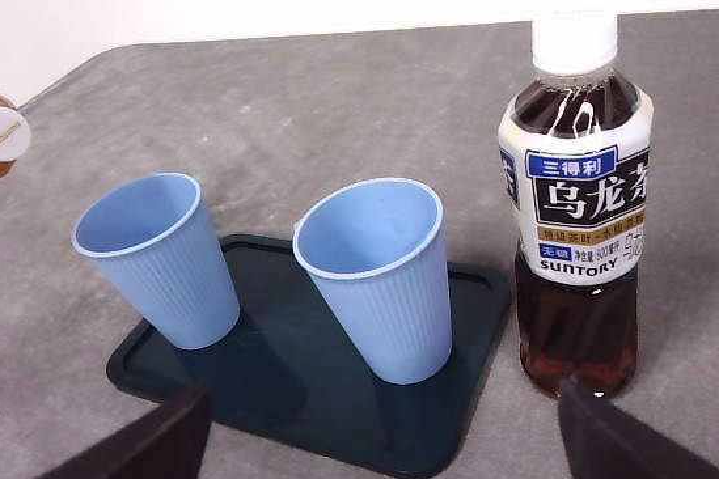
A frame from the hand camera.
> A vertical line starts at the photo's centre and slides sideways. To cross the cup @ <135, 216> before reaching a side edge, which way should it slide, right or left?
left
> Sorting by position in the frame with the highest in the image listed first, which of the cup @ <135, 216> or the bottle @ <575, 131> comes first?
the bottle
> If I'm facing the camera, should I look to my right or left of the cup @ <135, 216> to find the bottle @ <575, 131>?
left
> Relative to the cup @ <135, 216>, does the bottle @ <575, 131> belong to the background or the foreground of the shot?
the foreground
